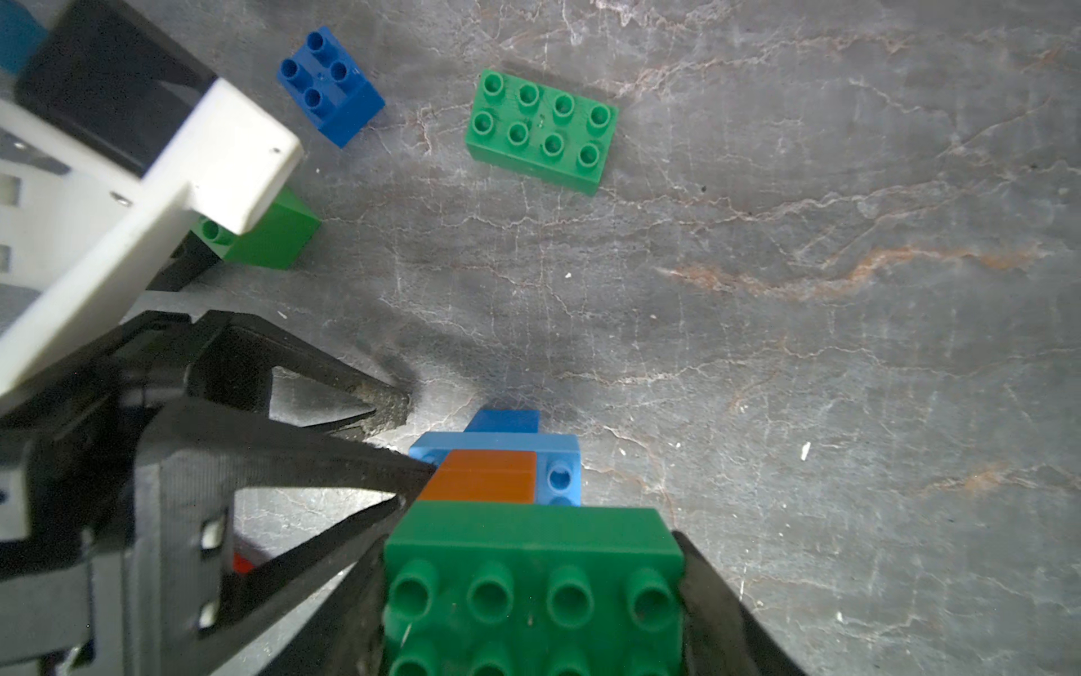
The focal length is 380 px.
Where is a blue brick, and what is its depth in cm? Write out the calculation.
Position in the image: (324, 80)
Edge pixels: (302, 109), (356, 66)
Size in the image = √((356 - 302)² + (109 - 66)²) = 69 px
Physical size ≈ 3.0 cm
Distance from the camera = focal length · physical size / size in the image = 380 · 3.0 / 69 = 16.5 cm
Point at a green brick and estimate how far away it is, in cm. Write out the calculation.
Position in the image: (535, 132)
Edge pixels: (471, 111), (607, 152)
Size in the image = √((607 - 471)² + (152 - 111)²) = 142 px
Physical size ≈ 6.2 cm
Distance from the camera = focal length · physical size / size in the image = 380 · 6.2 / 142 = 16.6 cm
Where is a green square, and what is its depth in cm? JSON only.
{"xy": [268, 247], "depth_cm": 17.5}
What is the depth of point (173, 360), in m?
0.109
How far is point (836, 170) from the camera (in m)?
0.182
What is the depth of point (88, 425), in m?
0.089
